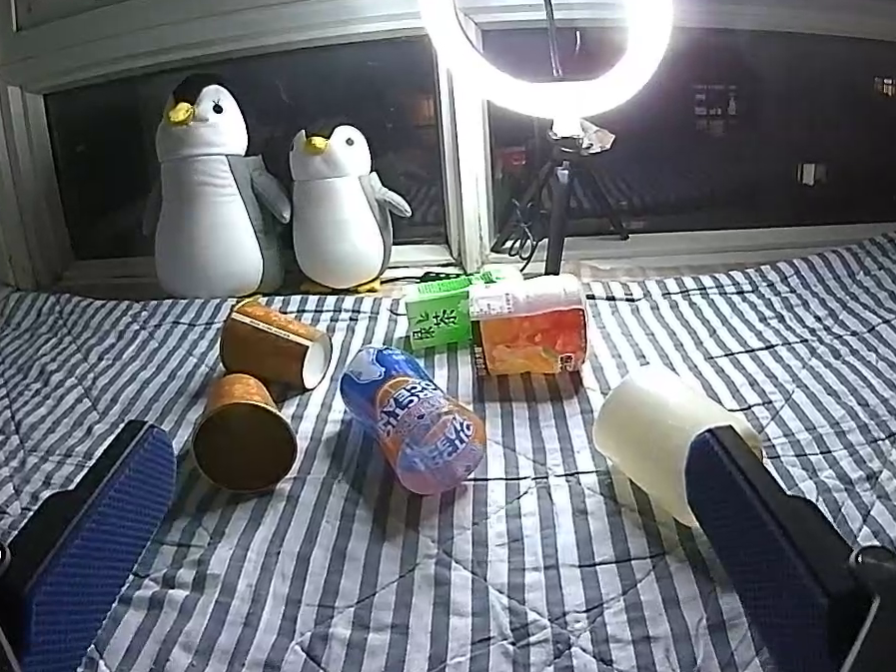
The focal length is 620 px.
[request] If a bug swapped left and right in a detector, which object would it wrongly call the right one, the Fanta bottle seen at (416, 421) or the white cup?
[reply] the Fanta bottle
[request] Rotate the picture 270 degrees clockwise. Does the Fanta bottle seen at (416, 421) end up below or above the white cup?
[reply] below
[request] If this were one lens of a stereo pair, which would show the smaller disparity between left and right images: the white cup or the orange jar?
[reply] the orange jar
